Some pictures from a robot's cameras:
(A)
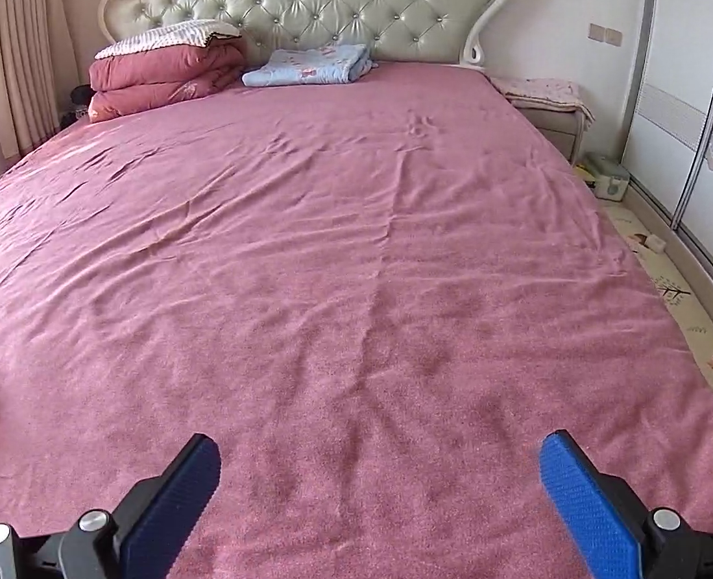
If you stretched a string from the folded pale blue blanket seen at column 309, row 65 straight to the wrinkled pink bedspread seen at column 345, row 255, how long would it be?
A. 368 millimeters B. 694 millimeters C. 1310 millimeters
C

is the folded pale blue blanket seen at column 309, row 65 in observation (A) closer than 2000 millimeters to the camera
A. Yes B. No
A

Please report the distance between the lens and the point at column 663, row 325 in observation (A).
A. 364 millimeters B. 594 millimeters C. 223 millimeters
A

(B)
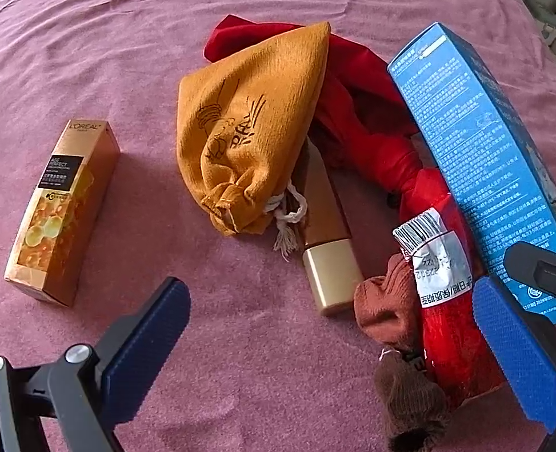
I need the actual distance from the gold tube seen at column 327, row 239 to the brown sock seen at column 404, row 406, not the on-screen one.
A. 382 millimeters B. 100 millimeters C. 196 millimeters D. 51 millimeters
B

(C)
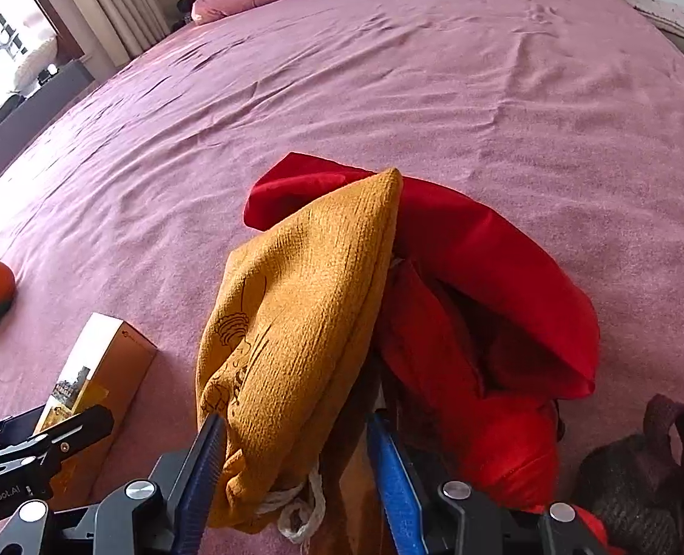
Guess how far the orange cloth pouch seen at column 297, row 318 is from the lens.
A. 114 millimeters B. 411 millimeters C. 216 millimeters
A

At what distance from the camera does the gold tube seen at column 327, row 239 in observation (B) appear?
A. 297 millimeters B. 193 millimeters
B

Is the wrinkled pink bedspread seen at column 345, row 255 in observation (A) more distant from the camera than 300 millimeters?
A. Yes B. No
A

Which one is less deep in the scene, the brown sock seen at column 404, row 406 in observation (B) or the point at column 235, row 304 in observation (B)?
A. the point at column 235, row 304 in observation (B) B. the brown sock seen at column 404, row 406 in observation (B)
B

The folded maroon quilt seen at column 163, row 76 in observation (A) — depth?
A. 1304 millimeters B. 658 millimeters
A

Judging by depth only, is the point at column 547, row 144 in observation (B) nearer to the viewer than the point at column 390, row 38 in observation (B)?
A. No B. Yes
B

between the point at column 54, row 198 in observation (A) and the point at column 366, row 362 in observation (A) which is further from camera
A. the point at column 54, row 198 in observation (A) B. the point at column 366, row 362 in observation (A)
A

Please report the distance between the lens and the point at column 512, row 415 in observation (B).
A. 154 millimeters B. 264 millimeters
A

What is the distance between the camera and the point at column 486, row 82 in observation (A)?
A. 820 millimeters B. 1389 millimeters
B

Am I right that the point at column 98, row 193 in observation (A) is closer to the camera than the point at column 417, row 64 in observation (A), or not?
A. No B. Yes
B

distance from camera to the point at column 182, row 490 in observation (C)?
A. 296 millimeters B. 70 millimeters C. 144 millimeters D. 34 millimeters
B

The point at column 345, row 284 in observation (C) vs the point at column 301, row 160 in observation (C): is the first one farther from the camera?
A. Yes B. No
B

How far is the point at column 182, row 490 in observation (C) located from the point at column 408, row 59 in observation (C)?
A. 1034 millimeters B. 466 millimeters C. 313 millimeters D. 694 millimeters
B

